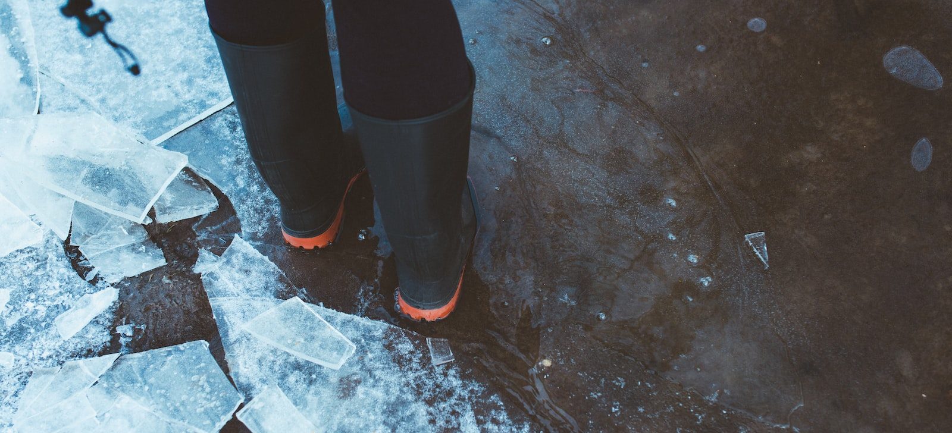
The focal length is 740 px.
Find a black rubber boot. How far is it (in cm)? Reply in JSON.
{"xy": [423, 202], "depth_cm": 109.7}
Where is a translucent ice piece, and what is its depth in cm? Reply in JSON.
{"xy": [302, 334], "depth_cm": 131.3}
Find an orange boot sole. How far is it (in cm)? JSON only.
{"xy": [329, 231], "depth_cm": 141.6}
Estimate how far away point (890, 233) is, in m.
1.376
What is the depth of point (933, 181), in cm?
141.4
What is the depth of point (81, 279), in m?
1.388
